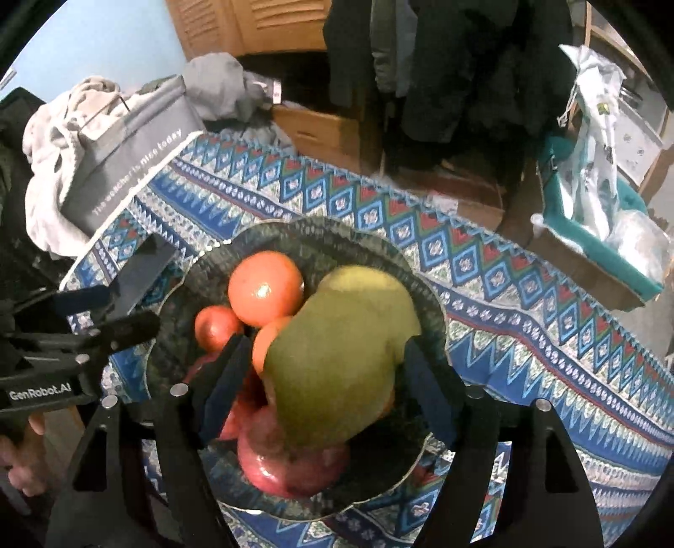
From the viewpoint of this photo, point (164, 317) is 205 mm away.
The distance from the camera to point (356, 151) exceeds that to point (453, 253) by 447 mm.
Point (379, 122) appears at a camera distance of 638 mm.
Point (332, 468) and the green-yellow pear at (337, 358) sit about 82 mm from each other.
Along the camera's viewing axis, the green-yellow pear at (337, 358) is 106 mm out.
The distance between the lens and point (311, 139) is 739 mm.
From the lens, point (332, 468) is about 123 mm away.
